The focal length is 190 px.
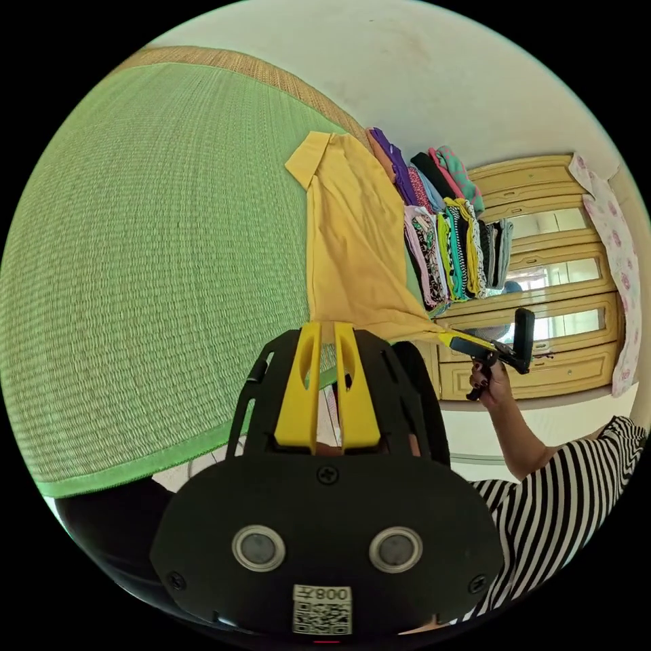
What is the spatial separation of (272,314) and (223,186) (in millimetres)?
174

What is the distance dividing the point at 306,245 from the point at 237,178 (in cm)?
13.8

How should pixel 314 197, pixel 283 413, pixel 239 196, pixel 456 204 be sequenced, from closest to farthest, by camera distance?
pixel 283 413, pixel 239 196, pixel 314 197, pixel 456 204

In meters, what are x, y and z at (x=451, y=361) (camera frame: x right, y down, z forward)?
(1.088, 0.257, 1.463)

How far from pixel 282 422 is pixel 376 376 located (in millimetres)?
45

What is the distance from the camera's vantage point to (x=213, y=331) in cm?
17.2

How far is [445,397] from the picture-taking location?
1570 mm

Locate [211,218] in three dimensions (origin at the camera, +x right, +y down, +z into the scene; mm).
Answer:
(-127, -124, 163)

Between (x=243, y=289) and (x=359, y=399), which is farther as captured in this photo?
(x=243, y=289)

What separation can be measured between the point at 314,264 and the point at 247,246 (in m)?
0.097

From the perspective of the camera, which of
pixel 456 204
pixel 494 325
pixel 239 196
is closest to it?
pixel 239 196

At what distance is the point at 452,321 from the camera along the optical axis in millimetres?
1385

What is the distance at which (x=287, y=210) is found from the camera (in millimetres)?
241

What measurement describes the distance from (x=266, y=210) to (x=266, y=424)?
25.4cm

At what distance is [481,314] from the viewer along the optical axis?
122.8cm

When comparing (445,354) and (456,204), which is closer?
(456,204)

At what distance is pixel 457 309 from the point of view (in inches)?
52.66

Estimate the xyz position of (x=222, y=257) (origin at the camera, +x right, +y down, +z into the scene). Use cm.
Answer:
(-11.2, -8.0, 17.7)

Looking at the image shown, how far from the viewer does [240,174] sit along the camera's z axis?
0.184 metres

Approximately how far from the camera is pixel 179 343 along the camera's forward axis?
0.481ft

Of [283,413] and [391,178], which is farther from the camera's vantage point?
[391,178]

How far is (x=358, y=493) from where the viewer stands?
0.042 m
